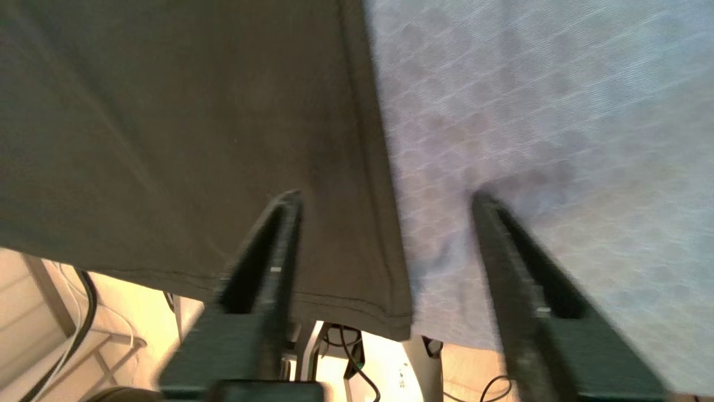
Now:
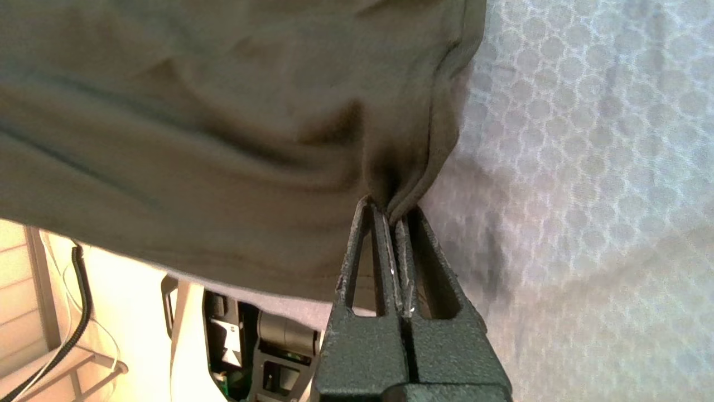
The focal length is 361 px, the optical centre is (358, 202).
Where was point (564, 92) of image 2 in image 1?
[459, 36]
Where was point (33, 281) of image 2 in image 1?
[32, 277]
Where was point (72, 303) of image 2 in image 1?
[76, 291]
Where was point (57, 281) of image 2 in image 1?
[56, 274]
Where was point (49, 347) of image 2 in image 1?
[66, 335]
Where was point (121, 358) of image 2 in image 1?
[137, 334]
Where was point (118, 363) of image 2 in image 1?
[135, 339]
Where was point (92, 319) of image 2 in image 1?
[100, 304]
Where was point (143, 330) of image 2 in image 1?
[150, 306]
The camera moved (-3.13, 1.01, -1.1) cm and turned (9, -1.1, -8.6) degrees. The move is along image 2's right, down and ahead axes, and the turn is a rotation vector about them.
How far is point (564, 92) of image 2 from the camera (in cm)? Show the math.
Same point in image 1: (459, 36)
Lens distortion: small
Corrected for the turn = (459, 36) rotated by (-9, 1.1, 8.6) degrees = (479, 116)
Parallax in x = 479 - 564 = -85 px
Pixels from centre = 479 - 358 = 121 px
Depth = (focal length × move right - pixels from centre × move ahead) / parallax = (361 × (-3.13) - 121 × (-1.1)) / (-85) = (-1129.93 - (-133.1)) / (-85) = -996.83 / (-85) = 11.7 cm
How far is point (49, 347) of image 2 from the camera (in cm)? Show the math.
Same point in image 1: (66, 335)
Lens distortion: small
Corrected for the turn = (66, 335) rotated by (-9, 1.1, 8.6) degrees = (38, 352)
Parallax in x = 38 - 49 = -11 px
Pixels from centre = 38 - 358 = -320 px
Depth = (focal length × move right - pixels from centre × move ahead) / parallax = (361 × (-3.13) - (-320) × (-1.1)) / (-11) = (-1129.93 - 352) / (-11) = -1481.93 / (-11) = 134.7 cm
